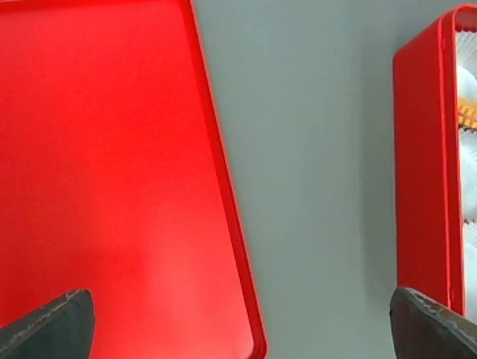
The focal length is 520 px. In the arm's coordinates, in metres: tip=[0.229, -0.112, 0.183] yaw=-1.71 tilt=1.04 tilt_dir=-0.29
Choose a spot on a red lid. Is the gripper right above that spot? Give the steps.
Red lid: pixel (33, 169)
Where the gripper would land: (172, 307)
Offset right in the picture: about -0.084 m
Offset up in the picture: about 0.078 m
Picture right, in the arm's axes = (cos(yaw), sin(yaw)) = (cos(-1.71), sin(-1.71)) = (-0.139, -0.990)
Picture up, in the arm's axes = (-sin(yaw), cos(yaw)) = (0.990, -0.139)
Move = offset right * picture right + offset up * picture up = -0.084 * (-0.139, -0.990) + 0.078 * (0.990, -0.139) = (0.089, 0.072) m
Goal = tip + move = (0.229, -0.112) + (0.089, 0.072) = (0.318, -0.040) m
Distance to move = sqrt(0.089^2 + 0.072^2) = 0.114 m
Lined up (within 0.02 m)? 0.114 >= 0.02, so no
